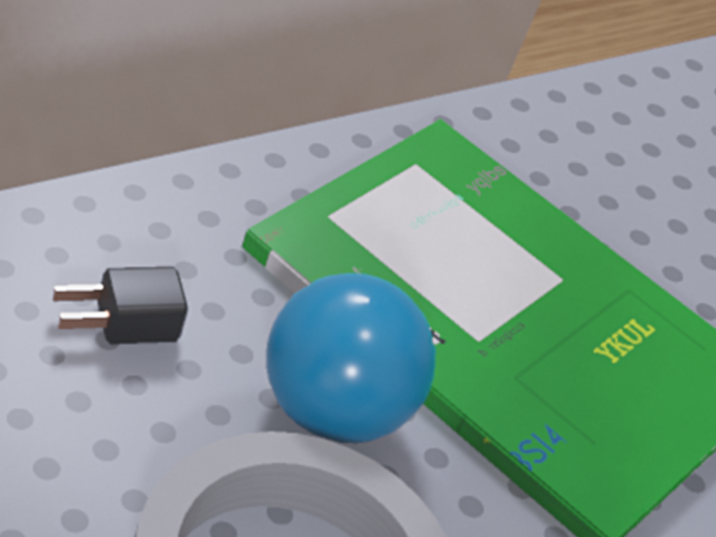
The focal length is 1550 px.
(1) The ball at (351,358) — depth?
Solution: That's 0.491 m.
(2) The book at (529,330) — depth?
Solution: That's 0.580 m.
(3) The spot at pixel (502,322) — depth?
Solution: That's 0.579 m.
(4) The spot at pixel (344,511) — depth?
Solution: That's 0.499 m.
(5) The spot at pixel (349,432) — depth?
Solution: That's 0.503 m.
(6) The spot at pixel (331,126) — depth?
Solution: That's 0.648 m.
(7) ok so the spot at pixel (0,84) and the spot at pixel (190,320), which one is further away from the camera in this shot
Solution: It would be the spot at pixel (0,84).
